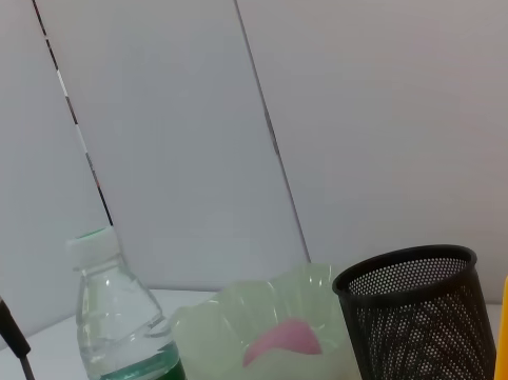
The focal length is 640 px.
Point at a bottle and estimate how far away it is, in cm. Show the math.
Location: (128, 345)
Opposite edges: (90, 379), (177, 350)
Apparent size = √((177 − 90)² + (379 − 350)²) = 92 px
Actual size ≈ 5.7 cm
Depth = focal length × actual size / apparent size = 640 × 5.7 / 92 = 39.7 cm
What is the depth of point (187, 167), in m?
0.81
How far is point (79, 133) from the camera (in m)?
0.98
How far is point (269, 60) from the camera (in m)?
0.64
